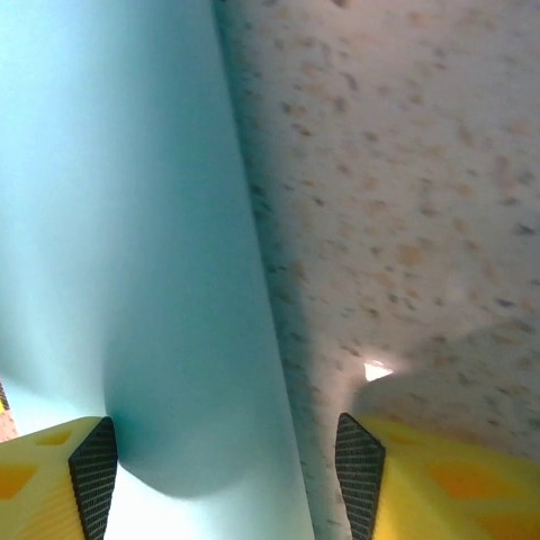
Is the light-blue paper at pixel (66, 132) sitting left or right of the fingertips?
Left.
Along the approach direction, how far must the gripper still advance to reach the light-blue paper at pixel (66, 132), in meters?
About 0.008 m.
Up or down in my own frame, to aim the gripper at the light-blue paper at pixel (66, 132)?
Up.
